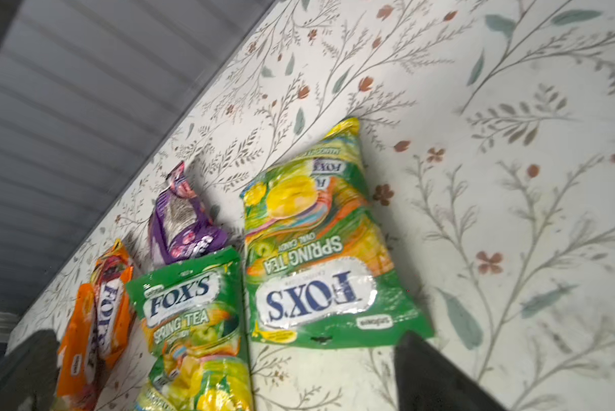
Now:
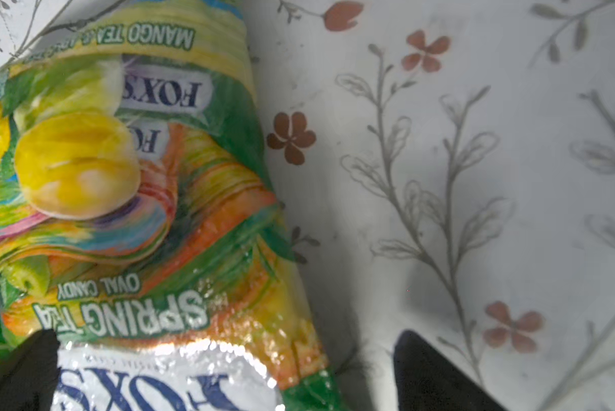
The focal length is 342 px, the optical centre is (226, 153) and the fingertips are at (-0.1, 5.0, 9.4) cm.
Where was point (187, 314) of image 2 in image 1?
[334, 246]
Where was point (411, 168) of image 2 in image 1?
[435, 199]
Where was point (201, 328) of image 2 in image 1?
[339, 251]
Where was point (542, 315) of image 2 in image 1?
[501, 254]
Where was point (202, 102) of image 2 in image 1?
[342, 169]
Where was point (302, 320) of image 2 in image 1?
[382, 246]
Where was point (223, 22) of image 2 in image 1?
[351, 146]
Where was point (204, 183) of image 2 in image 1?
[341, 195]
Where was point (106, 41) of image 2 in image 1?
[307, 155]
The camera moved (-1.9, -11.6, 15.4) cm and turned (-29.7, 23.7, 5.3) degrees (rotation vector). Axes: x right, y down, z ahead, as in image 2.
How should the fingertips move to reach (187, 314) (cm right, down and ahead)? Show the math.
Same point in image 1: (334, 246)
Lens distortion: small
Corrected for the turn = (334, 246) rotated by (29.7, -23.7, -5.3) degrees = (186, 59)
Parallax in y = 59 - 314 = -255 px
Pixels from centre = 59 - 153 = -94 px
Depth = (focal length * move down - pixels from centre * move ahead) / parallax = (342 * (-11.6) - (-94) * 15.4) / (-255) = (-3967.2 - (-1447.6)) / (-255) = -2519.6 / (-255) = 9.9 cm
Right of the camera ≈ -1.1 cm
Down from the camera ≈ 4.4 cm
Offset = (right, down, depth) - fingertips = (-1.1, 4.4, 9.9) - (-0.1, 5.0, 9.4) = (-1.0, -0.6, 0.5) cm
If I closed now, would that point be between the fingertips? maybe
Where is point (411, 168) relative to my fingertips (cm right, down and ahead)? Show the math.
Same point in image 1: (435, 199)
Lens distortion: small
Corrected for the turn = (435, 199) rotated by (29.7, -23.7, -5.3) degrees = (273, 6)
Parallax in y = 6 - 168 = -162 px
Pixels from centre = 6 - 153 = -147 px
Depth = (focal length * move down - pixels from centre * move ahead) / parallax = (342 * (-11.6) - (-147) * 15.4) / (-162) = (-3967.2 - (-2263.8)) / (-162) = -1703.4 / (-162) = 10.5 cm
Right of the camera = (x - centre x) * depth / focal length = (411 - 226) * 10.5 / 342 = 5.7 cm
Down from the camera = (y - centre y) * depth / focal length = (168 - 153) * 10.5 / 342 = 0.5 cm
Offset = (right, down, depth) - fingertips = (5.7, 0.5, 10.5) - (-0.1, 5.0, 9.4) = (5.8, -4.5, 1.1) cm
If I closed now, would that point be between the fingertips? no
